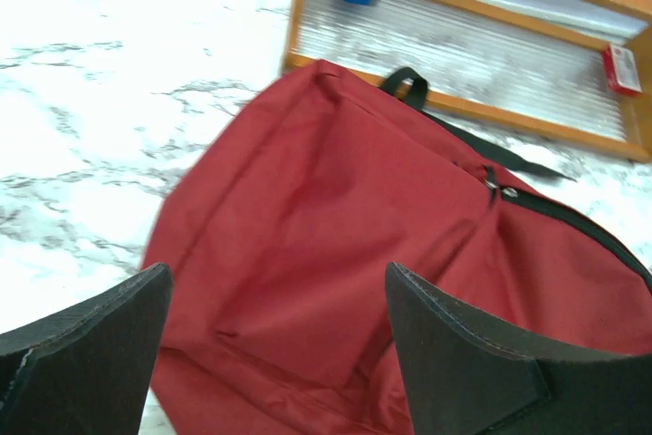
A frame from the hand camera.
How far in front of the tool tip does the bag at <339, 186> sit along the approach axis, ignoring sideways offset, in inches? 5.0 in
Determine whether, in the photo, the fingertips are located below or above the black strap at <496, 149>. below
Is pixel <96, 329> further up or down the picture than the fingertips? down
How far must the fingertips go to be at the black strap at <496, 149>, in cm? 41.5 cm
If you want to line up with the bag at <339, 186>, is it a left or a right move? right
